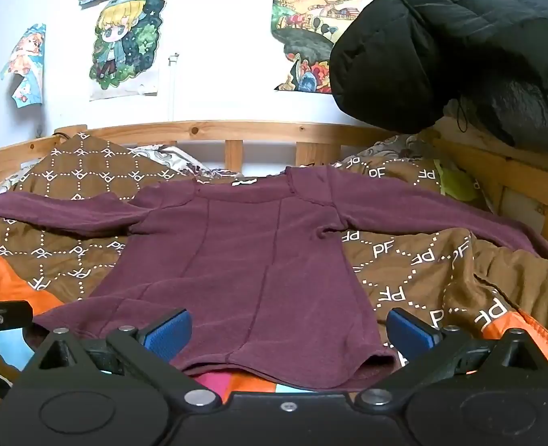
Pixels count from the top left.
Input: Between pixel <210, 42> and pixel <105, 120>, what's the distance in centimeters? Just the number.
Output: 41.2
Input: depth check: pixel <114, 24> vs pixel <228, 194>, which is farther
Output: pixel <114, 24>
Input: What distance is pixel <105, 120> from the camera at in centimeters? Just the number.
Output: 82.8
